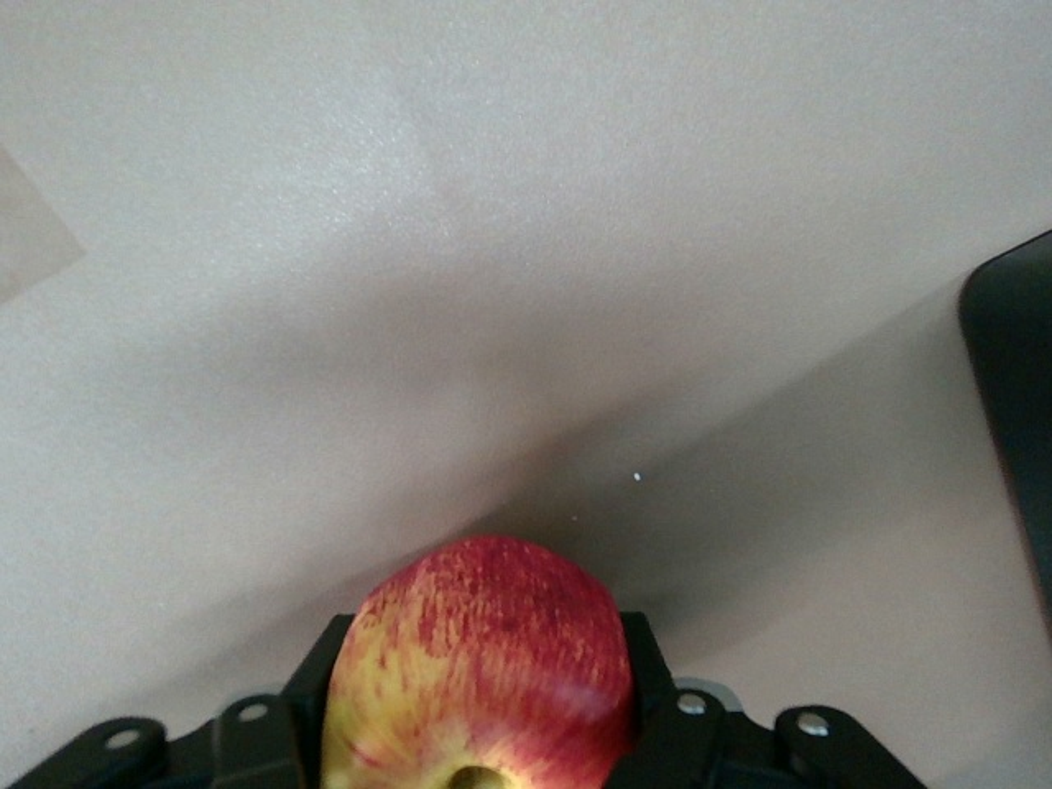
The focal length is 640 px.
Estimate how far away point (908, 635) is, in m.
0.19
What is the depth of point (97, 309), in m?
0.14
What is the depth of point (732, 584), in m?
0.18
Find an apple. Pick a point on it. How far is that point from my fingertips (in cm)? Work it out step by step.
Where the fingertips would meet: at (491, 642), depth ~ 16.4 cm
Apple: at (484, 674), depth ~ 11.6 cm
Ahead = object depth - fingertip depth = 11.6 - 16.4 = -4.8 cm
Right of the fingertips ~ 0.2 cm
Down from the fingertips ~ -1.2 cm
Total distance = sqrt(ahead**2 + right**2 + down**2) = sqrt((-4.8)**2 + 0.2**2 + (-1.2)**2) = 5.0 cm
